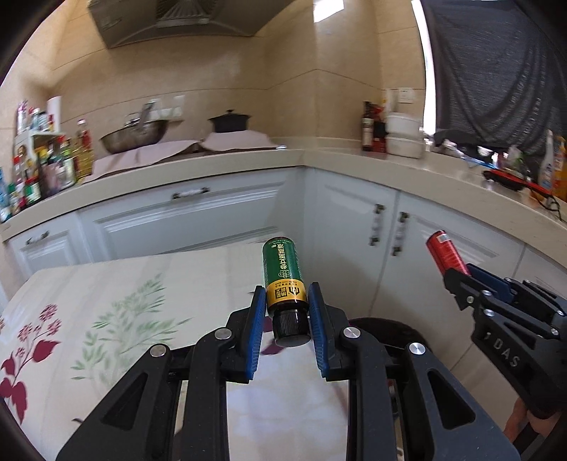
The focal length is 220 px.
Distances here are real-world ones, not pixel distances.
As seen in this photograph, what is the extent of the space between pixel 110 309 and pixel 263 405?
0.28 m

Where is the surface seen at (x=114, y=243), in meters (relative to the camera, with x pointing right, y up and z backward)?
(-0.536, -0.015, -0.523)

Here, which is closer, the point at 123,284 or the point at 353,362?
the point at 353,362

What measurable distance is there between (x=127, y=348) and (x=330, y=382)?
0.831ft

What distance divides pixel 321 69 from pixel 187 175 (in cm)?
69.4

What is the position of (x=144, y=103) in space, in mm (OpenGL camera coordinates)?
(-727, 687, -770)

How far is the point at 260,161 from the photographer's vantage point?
668mm

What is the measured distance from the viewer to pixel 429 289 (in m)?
0.44

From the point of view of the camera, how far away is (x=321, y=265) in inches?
33.08

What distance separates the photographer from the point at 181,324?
9.96 inches

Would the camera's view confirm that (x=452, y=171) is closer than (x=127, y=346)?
No

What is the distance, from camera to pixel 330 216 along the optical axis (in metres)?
0.72

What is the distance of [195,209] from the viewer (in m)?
0.63

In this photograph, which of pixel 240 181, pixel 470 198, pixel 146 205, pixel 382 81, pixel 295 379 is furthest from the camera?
pixel 382 81

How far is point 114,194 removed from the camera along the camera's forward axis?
0.46m

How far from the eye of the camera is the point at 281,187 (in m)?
0.76

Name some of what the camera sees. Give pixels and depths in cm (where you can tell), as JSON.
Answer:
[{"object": "red bottle", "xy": [444, 254], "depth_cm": 14.4}, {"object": "bench", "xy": [107, 319]}, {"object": "green bottle", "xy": [281, 275], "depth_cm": 12.2}, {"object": "bin", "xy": [382, 327], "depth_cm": 46.9}]

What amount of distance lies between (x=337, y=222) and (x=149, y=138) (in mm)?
747
